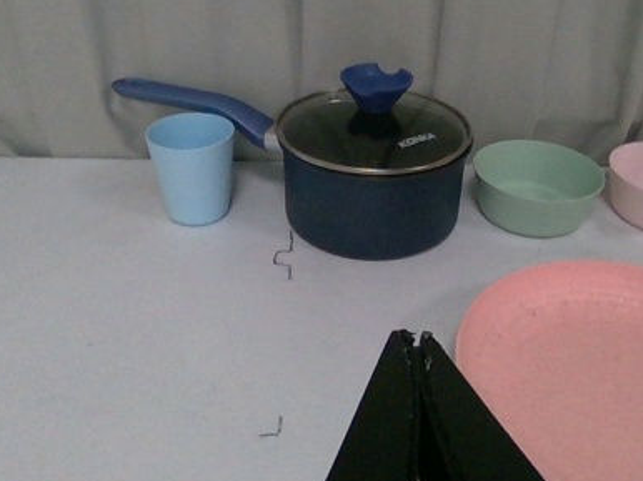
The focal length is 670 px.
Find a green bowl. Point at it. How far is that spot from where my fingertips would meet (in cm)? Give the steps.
Where the fingertips would meet: pixel (396, 336), depth ≈ 10.2 cm
Green bowl: pixel (535, 207), depth ≈ 57.2 cm
Ahead = object depth − fingertip depth = 57.2 − 10.2 = 47.0 cm
Right of the fingertips ≈ 16.1 cm
Down from the fingertips ≈ -1.2 cm
Total distance = √(ahead² + right² + down²) = √(47.0² + 16.1² + (-1.2)²) = 49.7 cm
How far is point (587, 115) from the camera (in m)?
0.675
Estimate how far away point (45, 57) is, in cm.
61.8
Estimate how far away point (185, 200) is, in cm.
58.3
